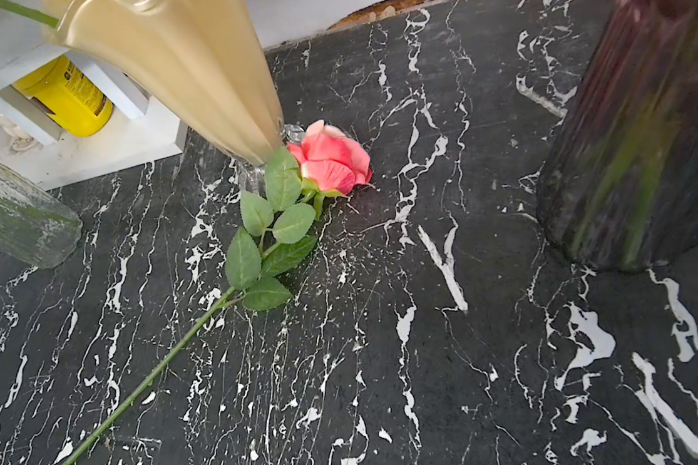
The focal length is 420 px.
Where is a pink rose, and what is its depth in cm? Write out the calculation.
Pixel: (334, 162)
Endpoints: (306, 132), (354, 186)
Size in the image = sqrt((354 - 306)**2 + (186 - 132)**2) = 72 px
Actual size ~ 6.3 cm
Distance = focal length * actual size / size in the image = 420 * 6.3 / 72 = 36.8 cm
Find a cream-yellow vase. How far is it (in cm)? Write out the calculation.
Pixel: (201, 52)
Endpoints: (74, 48), (246, 10)
Size in the image = sqrt((246 - 74)**2 + (48 - 10)**2) = 176 px
Actual size ~ 11.3 cm
Distance = focal length * actual size / size in the image = 420 * 11.3 / 176 = 27.0 cm
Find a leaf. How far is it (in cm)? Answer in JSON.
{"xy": [242, 268], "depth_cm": 38.9}
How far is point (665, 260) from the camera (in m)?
0.28
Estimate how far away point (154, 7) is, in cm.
23.6
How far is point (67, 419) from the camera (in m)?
0.42
